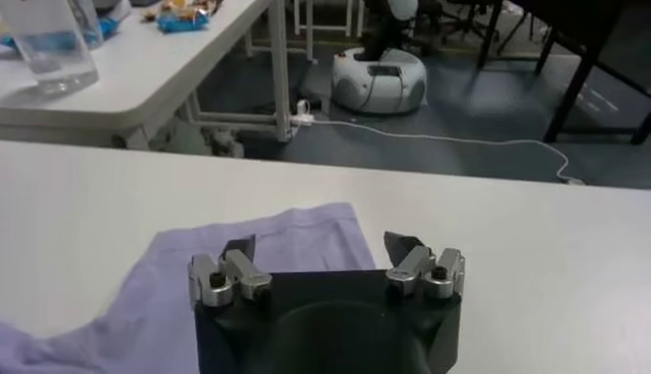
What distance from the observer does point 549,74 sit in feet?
8.569

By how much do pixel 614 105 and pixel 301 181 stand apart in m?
2.740

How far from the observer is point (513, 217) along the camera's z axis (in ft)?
0.893

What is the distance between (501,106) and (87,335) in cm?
244.9

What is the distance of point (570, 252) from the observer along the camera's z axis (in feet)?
0.811

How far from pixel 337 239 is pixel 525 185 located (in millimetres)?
186

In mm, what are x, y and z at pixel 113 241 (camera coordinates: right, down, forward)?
(-157, 37, 244)

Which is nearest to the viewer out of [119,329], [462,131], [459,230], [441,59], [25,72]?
[119,329]

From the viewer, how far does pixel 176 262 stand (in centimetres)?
23.0

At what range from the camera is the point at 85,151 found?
1.077 ft

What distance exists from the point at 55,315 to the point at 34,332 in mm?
12

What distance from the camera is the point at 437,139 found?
184.8cm

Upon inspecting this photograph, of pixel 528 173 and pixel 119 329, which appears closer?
pixel 119 329

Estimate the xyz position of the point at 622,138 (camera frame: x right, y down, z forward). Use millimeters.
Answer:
(1661, -296, 1896)

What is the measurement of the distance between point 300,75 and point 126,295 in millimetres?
2411

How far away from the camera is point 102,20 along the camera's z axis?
0.606 metres

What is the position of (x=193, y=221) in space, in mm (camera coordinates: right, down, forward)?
(-105, 23, 260)

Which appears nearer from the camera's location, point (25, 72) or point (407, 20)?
point (25, 72)

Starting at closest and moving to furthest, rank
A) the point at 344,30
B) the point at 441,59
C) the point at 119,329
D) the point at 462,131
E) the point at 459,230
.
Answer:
the point at 119,329
the point at 459,230
the point at 462,131
the point at 441,59
the point at 344,30

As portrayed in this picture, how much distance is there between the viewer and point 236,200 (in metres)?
0.278

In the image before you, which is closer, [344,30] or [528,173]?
[528,173]

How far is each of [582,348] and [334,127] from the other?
177.3 centimetres

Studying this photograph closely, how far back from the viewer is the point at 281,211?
0.270 m
